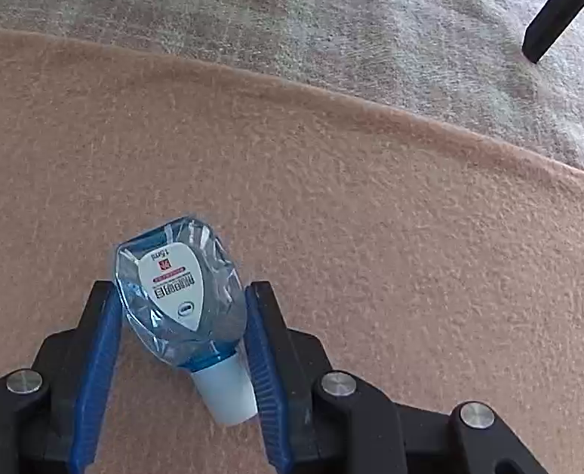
Q1. What depth does the camera see pixel [117, 77] at?
[A] 8.6cm [B] 15.3cm
A1. [B]

Q2. What's the camera's distance to the peach blanket at [254, 180]?
[A] 157.2cm [B] 33.1cm [C] 72.1cm [D] 15.2cm
A2. [D]

Q3. What distance is the single small blue bottle at [179, 301] from the camera at?
[A] 11.0cm [B] 5.7cm
A3. [A]

Q4. Which one is deeper in the image, pixel [506, 52] or pixel [299, 391]?
[A] pixel [299, 391] [B] pixel [506, 52]
A4. [B]

Q5. how far away is pixel [132, 151] from the camera in this shot
[A] 4.5cm [B] 14.7cm [C] 8.1cm
A5. [B]

